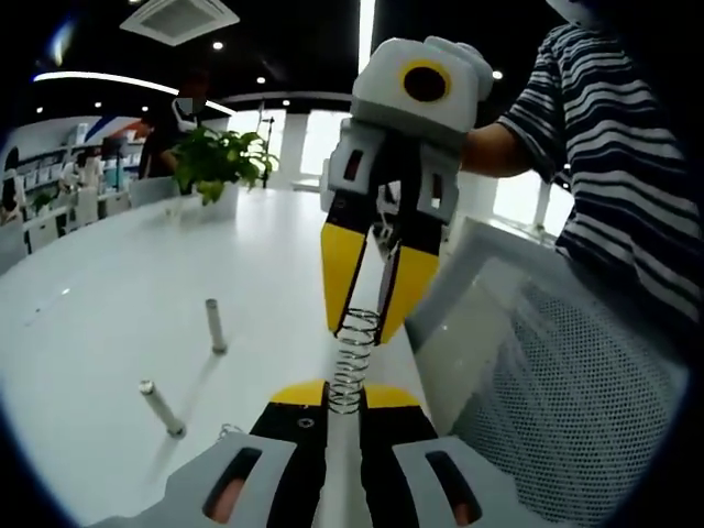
**Question:** Would you say the potted plant seen at <221, 160> is behind the spot at <432, 319>, depth-wise, from the camera's view? Yes or no?
**Answer:** Yes

**Question:** Would you say the spot at <502, 189> is behind the spot at <206, 297>, depth-wise, from the camera's view? Yes or no?
**Answer:** Yes

**Question:** Would you say the spot at <364, 261> is behind the spot at <300, 216>, depth-wise, from the camera's view? Yes or no?
**Answer:** No

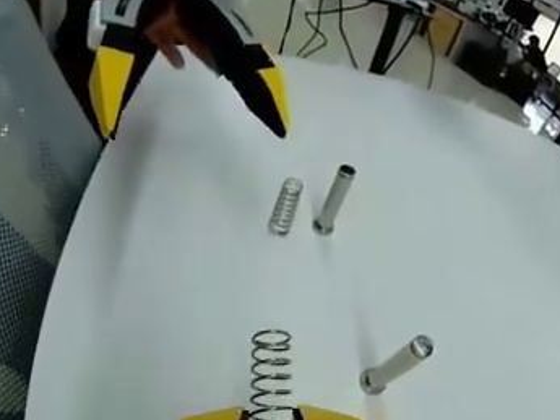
**Question:** Would you say the loose spring seen at <286, 206> is behind the upright metal pin seen at <395, 365>, depth-wise, from the camera's view? Yes or no?
**Answer:** Yes

**Question:** Would you say the spot at <439, 25> is behind the spot at <8, 226>, depth-wise, from the camera's view? Yes or no?
**Answer:** Yes

**Question:** Would you say the spot at <47, 198> is behind the spot at <28, 409>, depth-wise, from the camera's view? Yes or no?
**Answer:** Yes

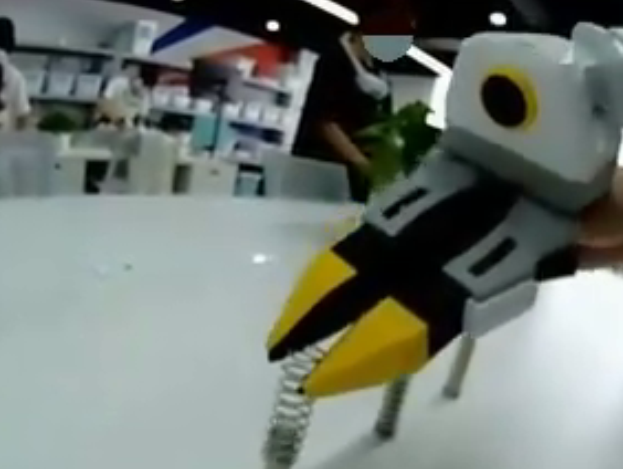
**Question:** Would you say the spring seen at <286, 412> is behind the spot at <166, 87>, depth-wise, from the camera's view? Yes or no?
**Answer:** No

**Question:** Would you say the spot at <135, 191> is behind the spot at <87, 372>, depth-wise, from the camera's view? Yes or no?
**Answer:** Yes

**Question:** Would you say the spot at <281, 237> is behind the spot at <204, 23>, depth-wise, from the camera's view? Yes or no?
**Answer:** No

